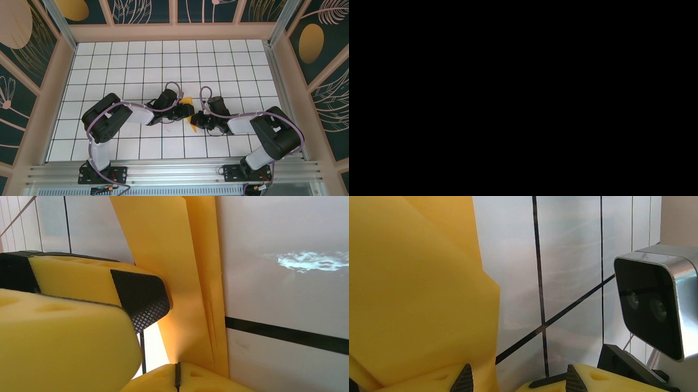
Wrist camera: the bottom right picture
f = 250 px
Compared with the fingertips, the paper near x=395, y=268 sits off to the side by 3.4 cm to the left.
